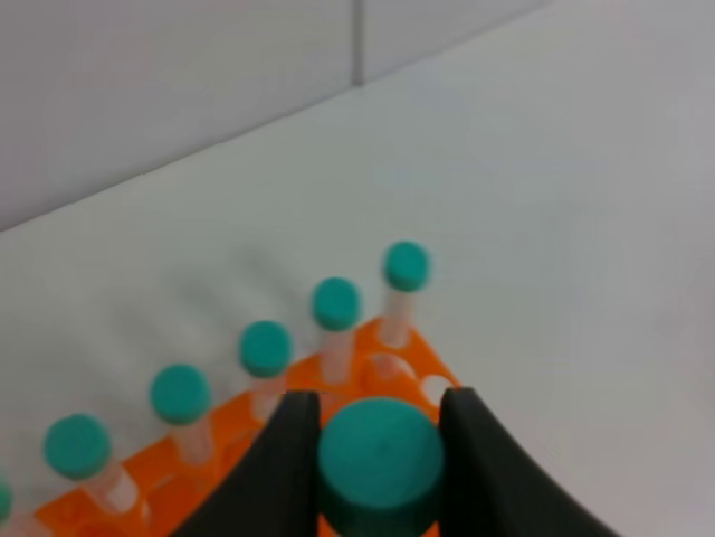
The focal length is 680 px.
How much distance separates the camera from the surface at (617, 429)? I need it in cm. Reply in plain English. In camera coordinates, the surface at (617, 429) has a depth of 36.7 centimeters.
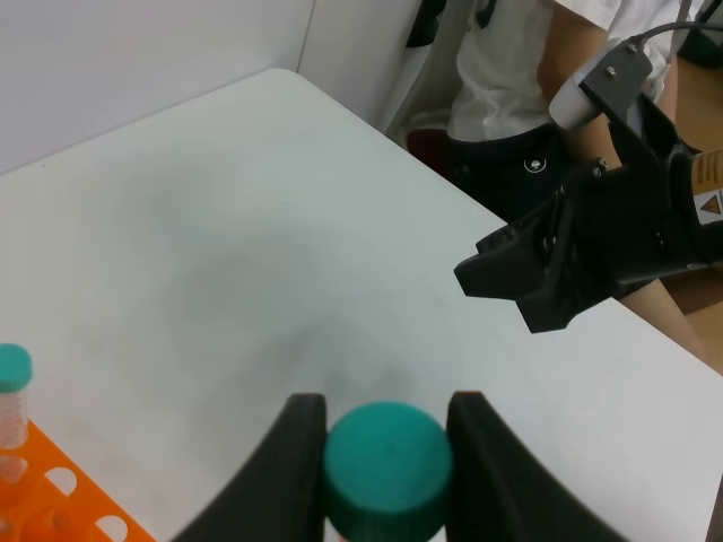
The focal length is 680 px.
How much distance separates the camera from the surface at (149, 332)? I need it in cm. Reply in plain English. In camera coordinates, the surface at (149, 332) has a depth of 44.3 centimeters.
